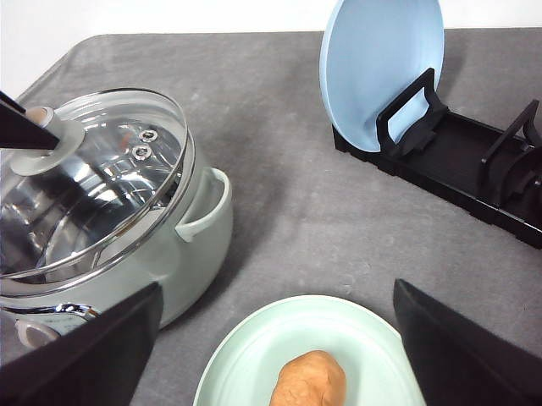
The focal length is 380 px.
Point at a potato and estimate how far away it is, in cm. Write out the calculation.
Pixel: (312, 381)
Edge pixels: (279, 378), (345, 378)
Apparent size = 345 - 279 = 66 px
Physical size ~ 5.3 cm
Distance from the camera = focal length * physical size / apparent size = 380 * 5.3 / 66 = 30.5 cm
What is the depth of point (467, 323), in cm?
9.7
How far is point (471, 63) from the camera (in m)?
0.567
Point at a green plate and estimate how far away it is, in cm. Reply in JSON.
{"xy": [254, 354], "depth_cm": 36.4}
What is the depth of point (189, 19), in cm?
81.2
